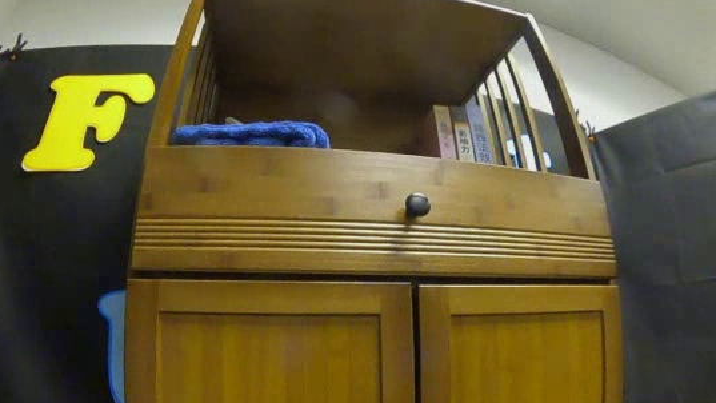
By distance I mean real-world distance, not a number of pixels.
Can you measure the spot at (130, 368) to the spot at (174, 336)? Answer in a sentence.
In the real scene, the spot at (130, 368) and the spot at (174, 336) are separated by 5.6 centimeters, point to point.

Which is farther from the spot the photo was taken from, the spot at (554, 344) or the spot at (615, 63)? Answer in a sentence.
Of the spot at (554, 344) and the spot at (615, 63), the more remote from the camera is the spot at (615, 63).

Estimate depth: the spot at (64, 366). Use a full sentence.
The distance from the camera to the spot at (64, 366) comes out to 64.5 centimeters.

Measure the spot at (64, 366) to the spot at (554, 344), straight line. Answer in a sentence.
The spot at (64, 366) and the spot at (554, 344) sit about 86.5 centimeters from each other.

the spot at (130, 368) further from lens than the spot at (44, 119)
no

Depth to the spot at (174, 336), please. Answer in a sentence.
The distance between the lens and the spot at (174, 336) is 35.0 centimeters.

